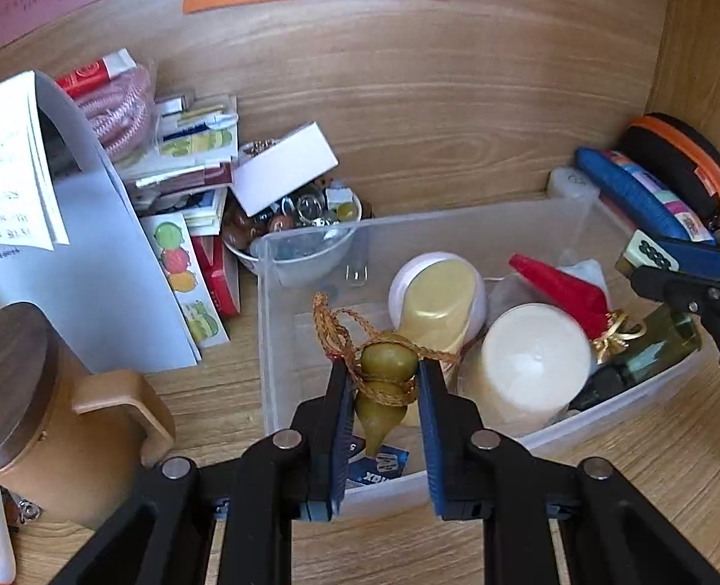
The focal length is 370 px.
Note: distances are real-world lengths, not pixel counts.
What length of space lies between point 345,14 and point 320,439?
28.4 cm

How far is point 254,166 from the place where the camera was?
226 mm

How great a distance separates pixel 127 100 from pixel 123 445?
0.610 ft

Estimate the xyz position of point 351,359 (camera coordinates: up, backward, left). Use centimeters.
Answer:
(-2.4, -12.9, 0.3)

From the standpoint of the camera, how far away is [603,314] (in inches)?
6.36

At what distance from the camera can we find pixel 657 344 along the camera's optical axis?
0.523 feet

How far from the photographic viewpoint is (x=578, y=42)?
26.9 cm

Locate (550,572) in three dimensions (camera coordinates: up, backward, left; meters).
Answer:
(-0.046, -0.041, -0.029)

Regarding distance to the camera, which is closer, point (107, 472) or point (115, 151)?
point (107, 472)

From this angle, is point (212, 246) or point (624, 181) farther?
point (624, 181)

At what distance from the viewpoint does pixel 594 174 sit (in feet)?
1.130

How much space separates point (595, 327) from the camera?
0.159m

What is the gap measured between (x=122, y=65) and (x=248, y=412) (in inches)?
9.28

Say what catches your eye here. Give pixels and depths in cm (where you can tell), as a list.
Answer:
- white paper folder (88,260): 17.1 cm
- small green gourd charm (387,387): 11.5 cm
- clear plastic bin (515,224)
- brown lidded mug (21,404)

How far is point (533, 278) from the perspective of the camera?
0.521 ft

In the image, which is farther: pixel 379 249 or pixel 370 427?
pixel 379 249

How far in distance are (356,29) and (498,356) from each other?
255 millimetres

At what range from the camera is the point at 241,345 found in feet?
0.838
